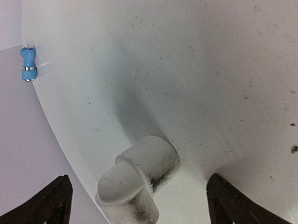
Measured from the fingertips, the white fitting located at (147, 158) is 1.7 centimeters away.
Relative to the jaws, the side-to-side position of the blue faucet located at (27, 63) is 26.5 centimeters to the left.
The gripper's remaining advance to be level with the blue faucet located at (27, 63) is 27.2 centimeters.
